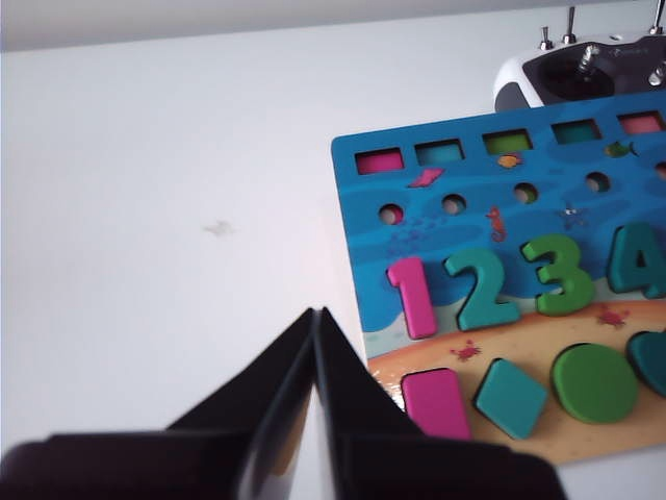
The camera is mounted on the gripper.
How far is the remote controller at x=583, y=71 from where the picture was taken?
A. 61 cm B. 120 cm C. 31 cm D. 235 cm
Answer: C. 31 cm
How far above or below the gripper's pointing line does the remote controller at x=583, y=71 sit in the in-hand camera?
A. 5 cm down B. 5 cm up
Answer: B. 5 cm up
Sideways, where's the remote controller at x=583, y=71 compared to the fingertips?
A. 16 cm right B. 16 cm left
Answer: A. 16 cm right
